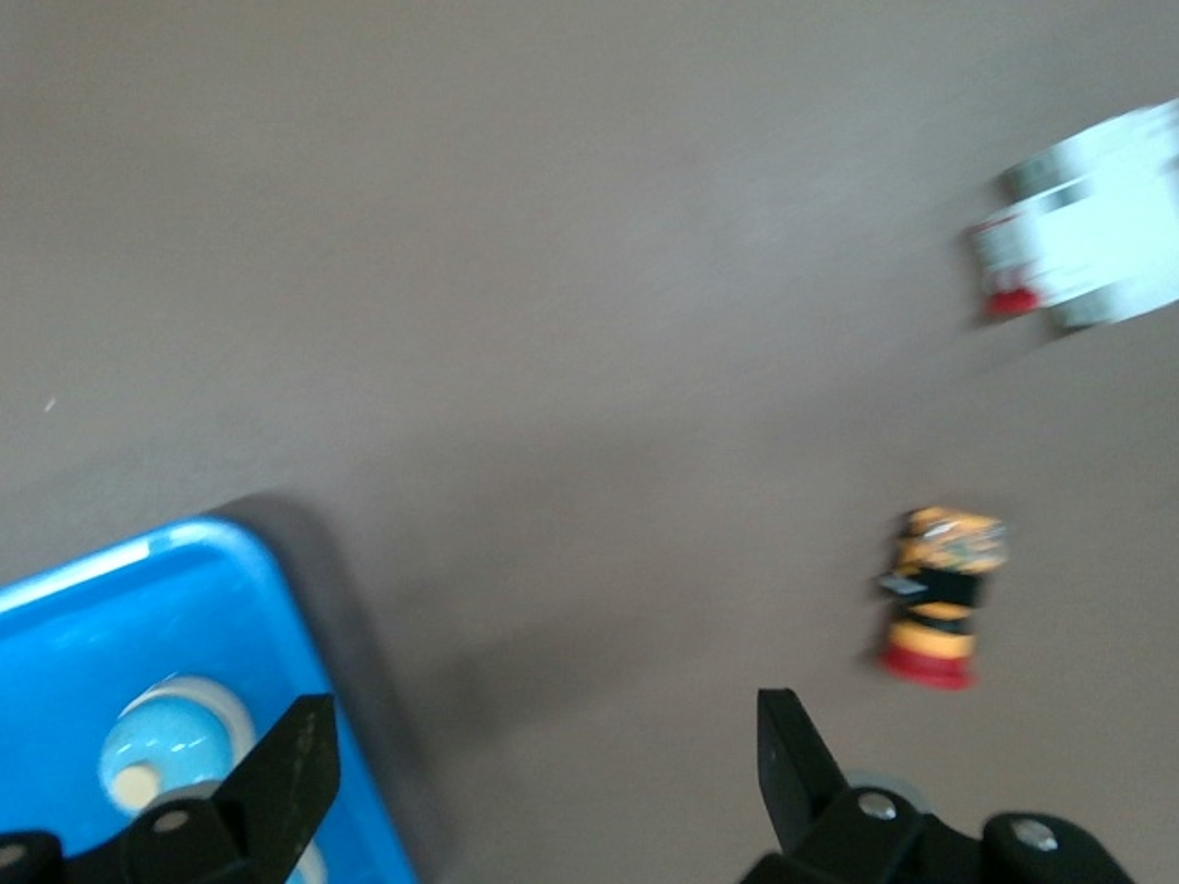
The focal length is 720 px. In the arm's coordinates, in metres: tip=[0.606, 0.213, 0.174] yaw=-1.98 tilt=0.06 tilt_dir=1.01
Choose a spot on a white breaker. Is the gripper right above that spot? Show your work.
White breaker: pixel (1089, 267)
Going straight down, the gripper lands at: (590, 530)
Error right in the image: about 0.205 m
Error up in the image: about 0.115 m
Image right, in the arm's axes = (cos(yaw), sin(yaw)) = (cos(-1.98), sin(-1.98)) = (-0.398, -0.917)
Image up, in the arm's axes = (-sin(yaw), cos(yaw)) = (0.917, -0.398)
Move = error right * image right + error up * image up = 0.205 * (-0.398, -0.917) + 0.115 * (0.917, -0.398) = (0.024, -0.234) m
Goal = tip + move = (0.606, 0.213) + (0.024, -0.234) = (0.630, -0.021) m
Distance to move = sqrt(0.024^2 + (-0.234)^2) = 0.235 m
Lined up (within 0.02 m)? 0.235 >= 0.02, so no
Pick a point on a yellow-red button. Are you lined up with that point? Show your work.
Yellow-red button: pixel (942, 597)
Going straight down, the gripper lands at: (590, 530)
Error right in the image: about 0.155 m
Error up in the image: about -0.024 m
Image right, in the arm's axes = (cos(yaw), sin(yaw)) = (cos(-1.98), sin(-1.98)) = (-0.398, -0.917)
Image up, in the arm's axes = (-sin(yaw), cos(yaw)) = (0.917, -0.398)
Move = error right * image right + error up * image up = 0.155 * (-0.398, -0.917) + (-0.024) * (0.917, -0.398) = (-0.084, -0.133) m
Goal = tip + move = (0.606, 0.213) + (-0.084, -0.133) = (0.522, 0.080) m
Distance to move = sqrt((-0.084)^2 + (-0.133)^2) = 0.157 m
Lined up (within 0.02 m)? 0.157 >= 0.02, so no
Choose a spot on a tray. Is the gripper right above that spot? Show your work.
Tray: pixel (111, 625)
Going straight down, the gripper lands at: (590, 530)
Error right in the image: about -0.239 m
Error up in the image: about -0.047 m
Image right, in the arm's axes = (cos(yaw), sin(yaw)) = (cos(-1.98), sin(-1.98)) = (-0.398, -0.917)
Image up, in the arm's axes = (-sin(yaw), cos(yaw)) = (0.917, -0.398)
Move = error right * image right + error up * image up = -0.239 * (-0.398, -0.917) + (-0.047) * (0.917, -0.398) = (0.052, 0.238) m
Goal = tip + move = (0.606, 0.213) + (0.052, 0.238) = (0.658, 0.451) m
Distance to move = sqrt(0.052^2 + 0.238^2) = 0.244 m
Lined up (within 0.02 m)? 0.244 >= 0.02, so no
